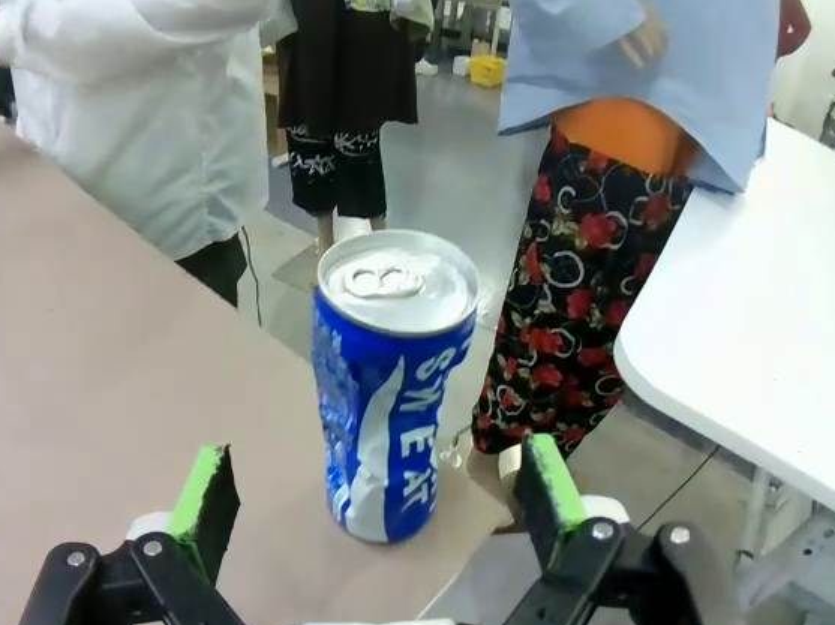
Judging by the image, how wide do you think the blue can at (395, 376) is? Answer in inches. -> 1.8 in
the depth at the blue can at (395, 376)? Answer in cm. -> 16.3 cm
